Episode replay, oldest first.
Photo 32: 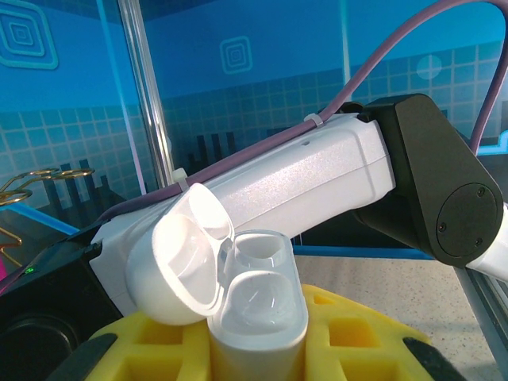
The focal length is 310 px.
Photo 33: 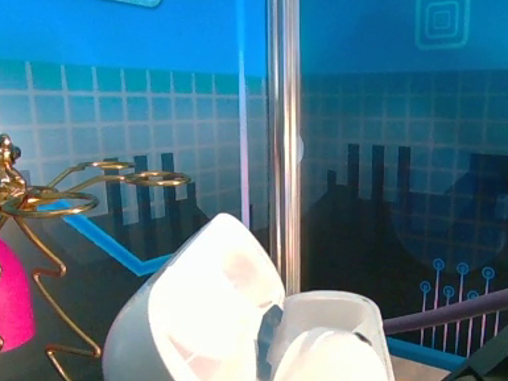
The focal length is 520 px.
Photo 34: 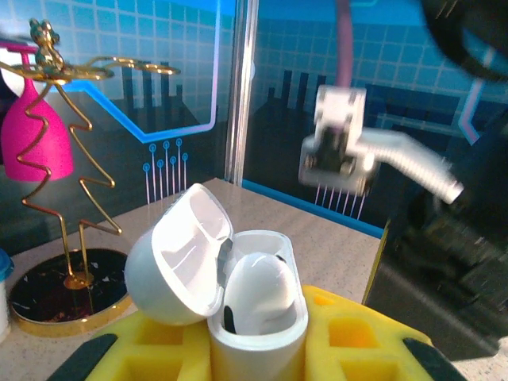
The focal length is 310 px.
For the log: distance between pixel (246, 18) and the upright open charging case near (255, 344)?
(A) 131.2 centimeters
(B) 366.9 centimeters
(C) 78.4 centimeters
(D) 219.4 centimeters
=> (C)
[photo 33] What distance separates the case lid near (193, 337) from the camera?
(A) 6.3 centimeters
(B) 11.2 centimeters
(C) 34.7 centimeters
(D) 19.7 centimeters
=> (A)
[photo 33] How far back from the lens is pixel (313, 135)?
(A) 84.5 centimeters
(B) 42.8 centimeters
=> (A)
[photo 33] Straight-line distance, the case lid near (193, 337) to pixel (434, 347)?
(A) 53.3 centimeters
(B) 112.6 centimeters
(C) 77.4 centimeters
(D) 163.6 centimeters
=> (C)
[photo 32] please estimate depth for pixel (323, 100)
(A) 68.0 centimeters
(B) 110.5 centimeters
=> (A)
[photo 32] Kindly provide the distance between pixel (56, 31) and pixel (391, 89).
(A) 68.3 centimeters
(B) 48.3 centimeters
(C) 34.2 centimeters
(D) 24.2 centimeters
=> (A)
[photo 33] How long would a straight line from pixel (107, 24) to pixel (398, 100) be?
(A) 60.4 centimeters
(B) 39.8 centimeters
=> (B)
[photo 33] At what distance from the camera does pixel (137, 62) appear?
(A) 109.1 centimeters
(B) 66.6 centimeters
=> (B)
